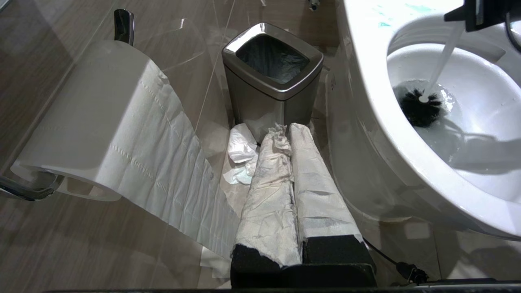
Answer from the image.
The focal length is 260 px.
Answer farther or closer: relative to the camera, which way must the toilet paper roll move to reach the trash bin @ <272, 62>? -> Farther.
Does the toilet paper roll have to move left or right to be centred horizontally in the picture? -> Right.
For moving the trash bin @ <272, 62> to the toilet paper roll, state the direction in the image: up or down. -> Down.
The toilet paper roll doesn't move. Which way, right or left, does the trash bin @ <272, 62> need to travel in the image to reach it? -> Left.
